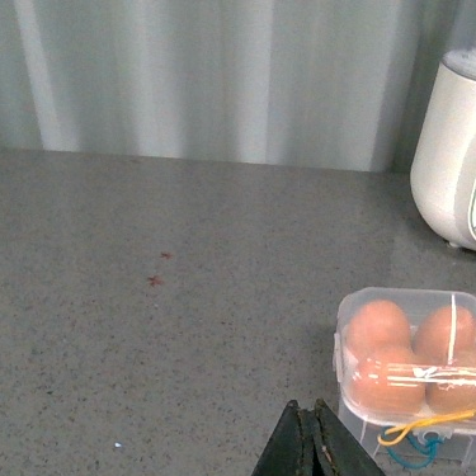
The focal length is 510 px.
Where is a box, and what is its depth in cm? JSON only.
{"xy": [424, 364], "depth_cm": 29.4}
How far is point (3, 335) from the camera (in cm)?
38.2
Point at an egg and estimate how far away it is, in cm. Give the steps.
Position in the image: (385, 387)
Endpoints: (345, 386), (415, 377)
Size in pixels = √((415 − 345)² + (386 − 377)²) = 71 px
Actual size ≈ 4.0 cm
Distance from the camera = focal length × actual size / size in pixels = 510 × 4.0 / 71 = 28.7 cm
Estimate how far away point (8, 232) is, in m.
0.524
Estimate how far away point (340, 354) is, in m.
0.323
